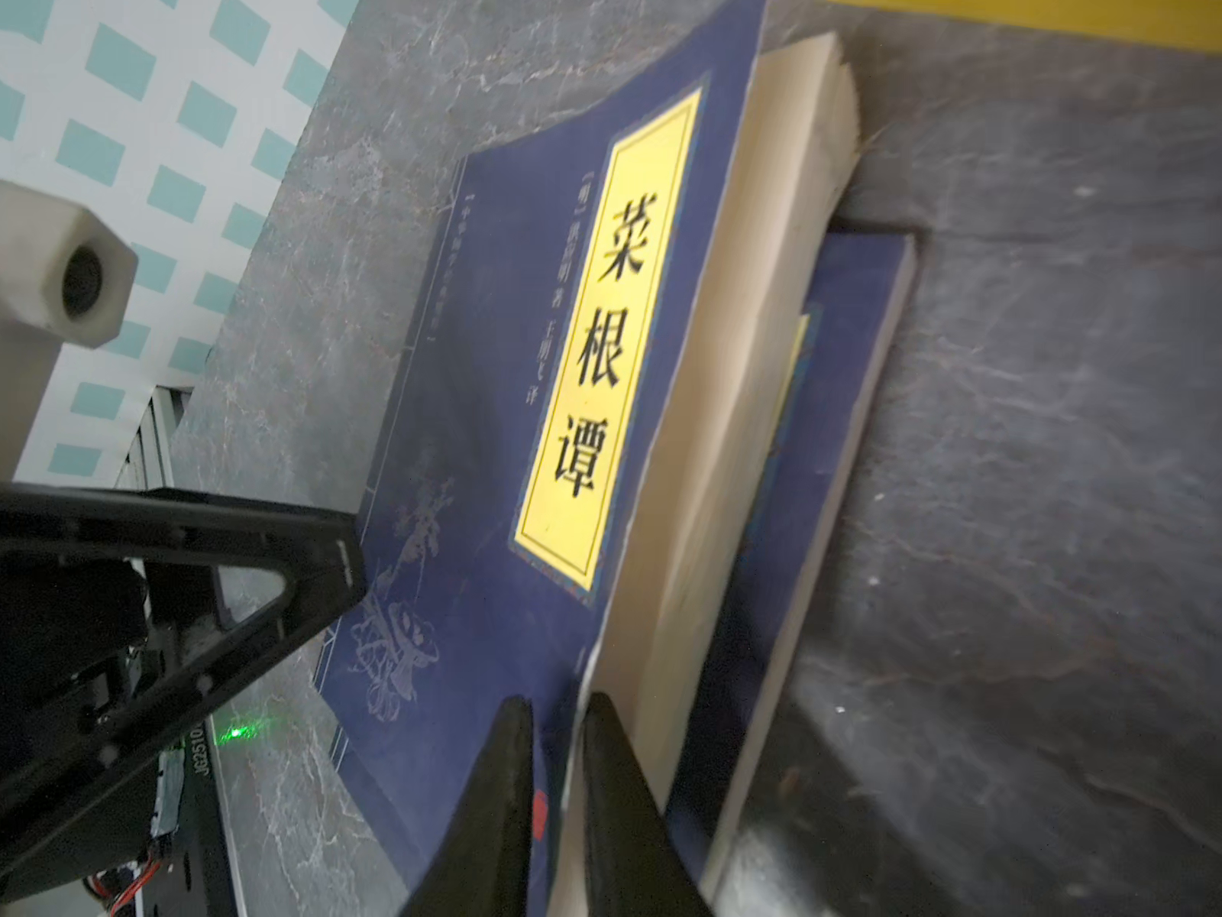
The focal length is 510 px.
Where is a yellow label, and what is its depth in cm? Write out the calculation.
Location: (582, 437)
Opposite edges: (551, 567), (661, 113)
Apparent size = sqrt((661 - 551)^2 + (567 - 113)^2) = 467 px
Real size: about 9.0 cm
Distance = focal length * real size / apparent size = 510 * 9.0 / 467 = 9.8 cm
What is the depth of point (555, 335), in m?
0.12
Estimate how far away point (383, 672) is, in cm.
15.2
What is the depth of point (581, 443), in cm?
10.4
